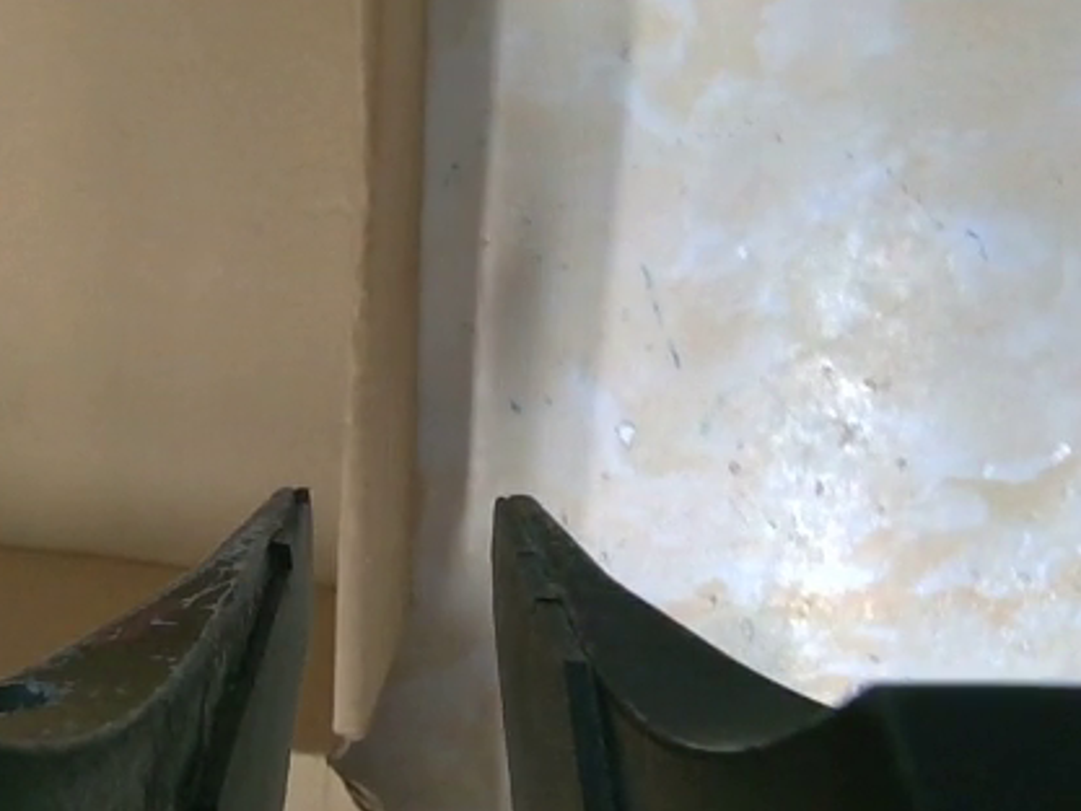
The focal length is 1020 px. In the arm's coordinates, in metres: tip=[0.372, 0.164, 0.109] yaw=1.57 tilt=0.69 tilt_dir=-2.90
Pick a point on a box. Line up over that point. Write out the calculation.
Box: at (6, 66)
Going straight down, the gripper lands at: (472, 390)
Error right in the image ≈ -0.112 m
Error up in the image ≈ 0.074 m
Image right, in the arm's axes = (cos(yaw), sin(yaw)) = (cos(1.57), sin(1.57)) = (0.001, 1.000)
Image up, in the arm's axes = (-sin(yaw), cos(yaw)) = (-1.000, 0.001)
Move = error right · image right + error up · image up = -0.112 · (0.001, 1.000) + 0.074 · (-1.000, 0.001) = (-0.074, -0.112) m
Goal = tip + move = (0.372, 0.164) + (-0.074, -0.112) = (0.298, 0.052) m
Length of the move = √((-0.074)² + (-0.112)²) = 0.134 m
Lined up before the move (within 0.02 m)? 0.134 ≥ 0.02, so no
